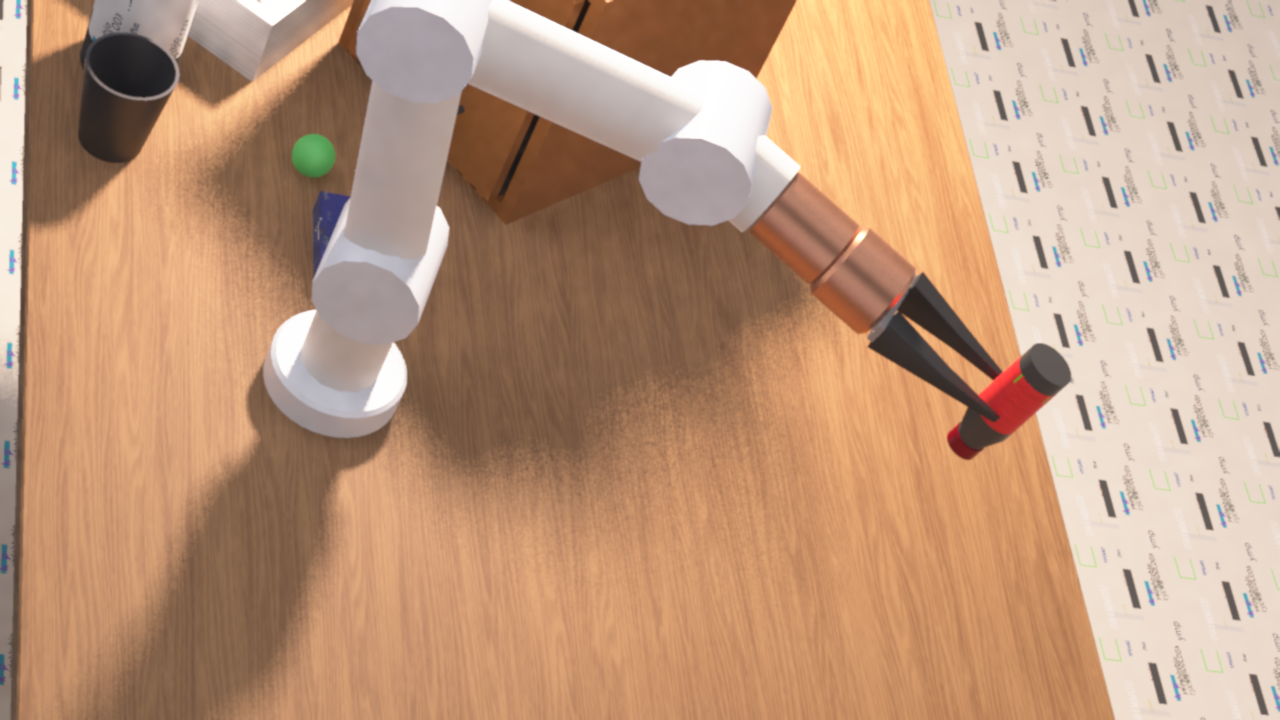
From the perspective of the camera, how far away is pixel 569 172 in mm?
2810

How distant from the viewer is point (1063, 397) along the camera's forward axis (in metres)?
4.33

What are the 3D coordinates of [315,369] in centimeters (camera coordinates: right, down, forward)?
(-27.6, 0.8, 254.0)

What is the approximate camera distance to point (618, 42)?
267.2 cm

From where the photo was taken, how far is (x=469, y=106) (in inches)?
108.61

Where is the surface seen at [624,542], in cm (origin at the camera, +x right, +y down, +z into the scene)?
(-1.3, 15.9, 259.4)

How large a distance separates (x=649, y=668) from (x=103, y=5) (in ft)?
2.55

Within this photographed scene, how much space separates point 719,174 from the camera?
7.819 ft

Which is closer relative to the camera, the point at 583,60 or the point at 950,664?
the point at 583,60

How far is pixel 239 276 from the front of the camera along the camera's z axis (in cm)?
264.2

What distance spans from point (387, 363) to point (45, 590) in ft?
1.26

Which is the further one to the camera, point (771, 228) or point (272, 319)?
point (272, 319)

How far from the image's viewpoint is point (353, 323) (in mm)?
2465

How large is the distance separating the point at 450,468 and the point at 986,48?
2.42 m

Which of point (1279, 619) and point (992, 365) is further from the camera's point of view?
point (1279, 619)

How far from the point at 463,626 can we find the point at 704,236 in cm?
57.2

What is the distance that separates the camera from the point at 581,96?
232.9 cm
